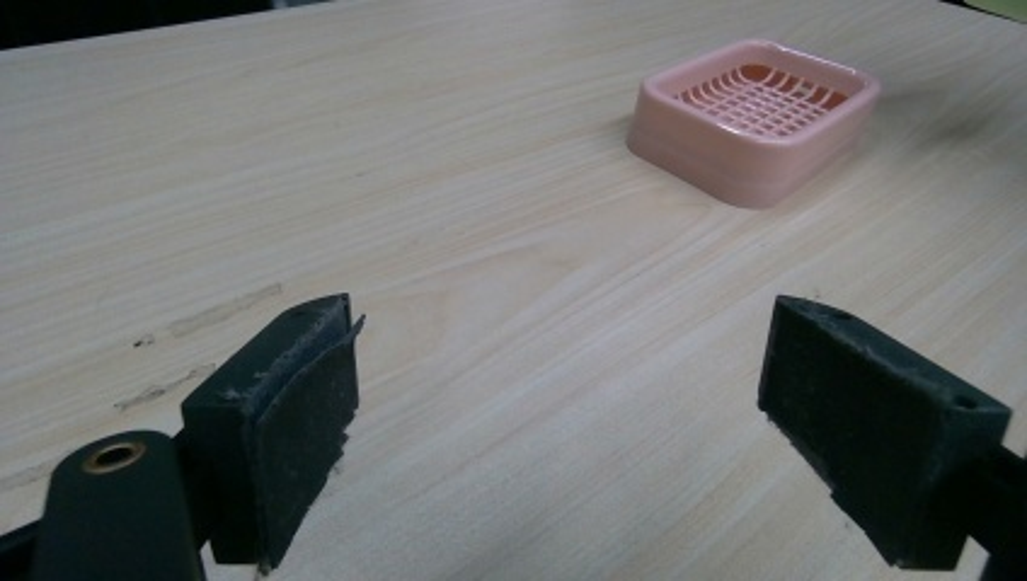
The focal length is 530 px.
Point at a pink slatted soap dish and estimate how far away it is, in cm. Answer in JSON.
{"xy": [754, 112], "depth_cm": 28.7}
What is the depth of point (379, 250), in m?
0.219
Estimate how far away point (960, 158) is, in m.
0.293
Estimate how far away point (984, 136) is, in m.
0.312
